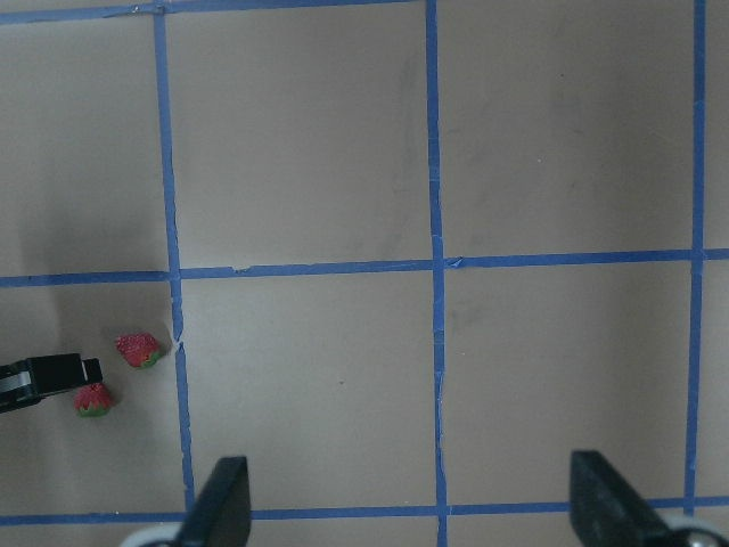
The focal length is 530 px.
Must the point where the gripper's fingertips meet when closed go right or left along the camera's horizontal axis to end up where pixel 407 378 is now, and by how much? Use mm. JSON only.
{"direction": "right", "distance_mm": 26}

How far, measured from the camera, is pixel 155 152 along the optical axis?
478mm

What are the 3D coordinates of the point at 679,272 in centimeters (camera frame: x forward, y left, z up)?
(48.1, -28.6, 0.3)

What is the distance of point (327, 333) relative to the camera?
0.494 metres

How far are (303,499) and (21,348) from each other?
0.306 m

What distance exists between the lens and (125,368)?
0.501 m

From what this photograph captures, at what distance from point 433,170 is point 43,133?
355 millimetres

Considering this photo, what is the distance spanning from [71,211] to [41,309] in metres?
0.098

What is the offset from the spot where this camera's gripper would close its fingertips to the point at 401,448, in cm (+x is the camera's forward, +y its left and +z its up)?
(34.4, -2.2, -10.7)

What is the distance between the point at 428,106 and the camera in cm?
47.0

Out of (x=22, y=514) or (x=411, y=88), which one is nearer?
(x=411, y=88)

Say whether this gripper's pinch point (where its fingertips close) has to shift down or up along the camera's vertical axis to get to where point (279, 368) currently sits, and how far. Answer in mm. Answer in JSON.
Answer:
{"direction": "down", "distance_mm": 30}

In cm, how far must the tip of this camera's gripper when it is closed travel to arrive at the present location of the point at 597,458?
5.4

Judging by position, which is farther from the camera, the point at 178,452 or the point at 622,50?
the point at 178,452

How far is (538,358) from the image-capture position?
492mm

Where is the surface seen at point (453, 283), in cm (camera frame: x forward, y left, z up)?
(48.6, -8.1, -0.7)

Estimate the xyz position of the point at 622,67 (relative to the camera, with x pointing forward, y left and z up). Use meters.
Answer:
(0.463, -0.225, 0.183)

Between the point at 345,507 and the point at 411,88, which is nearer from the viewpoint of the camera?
the point at 411,88

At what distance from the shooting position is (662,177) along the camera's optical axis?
1.550 feet

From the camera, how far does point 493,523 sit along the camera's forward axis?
0.510 meters

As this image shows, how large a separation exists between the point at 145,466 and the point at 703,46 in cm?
64.0

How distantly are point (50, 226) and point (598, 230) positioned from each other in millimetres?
502

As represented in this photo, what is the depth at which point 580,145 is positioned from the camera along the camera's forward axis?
0.471 metres

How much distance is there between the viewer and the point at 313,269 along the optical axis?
48.7 cm

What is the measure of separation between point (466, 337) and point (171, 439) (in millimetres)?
298
